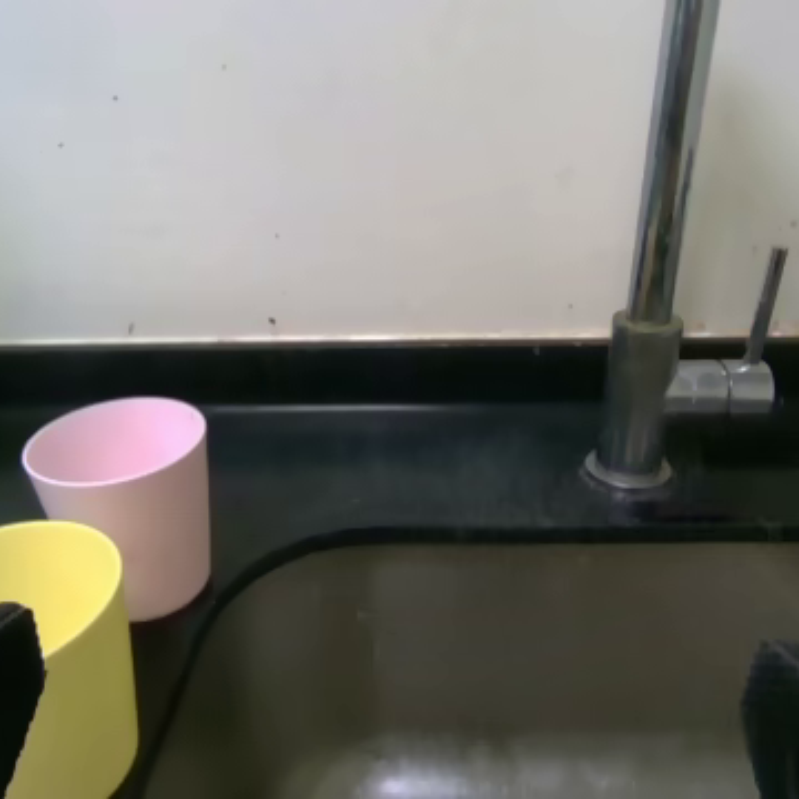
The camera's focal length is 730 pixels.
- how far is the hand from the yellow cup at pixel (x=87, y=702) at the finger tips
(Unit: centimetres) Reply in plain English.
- It measures 17.2 cm.
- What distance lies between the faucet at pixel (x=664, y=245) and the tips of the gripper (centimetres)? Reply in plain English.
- I estimate 34.3 cm.
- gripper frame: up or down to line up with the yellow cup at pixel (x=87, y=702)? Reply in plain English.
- Shift down.
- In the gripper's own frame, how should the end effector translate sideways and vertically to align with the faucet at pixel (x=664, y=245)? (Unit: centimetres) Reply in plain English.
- You'd move 14.0 cm to the right and 3.4 cm down.
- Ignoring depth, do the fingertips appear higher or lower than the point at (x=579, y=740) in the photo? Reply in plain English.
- The fingertips are higher in the photo.
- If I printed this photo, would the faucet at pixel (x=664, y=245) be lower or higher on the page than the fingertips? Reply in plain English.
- In the photo, the faucet at pixel (x=664, y=245) appears higher than the fingertips.
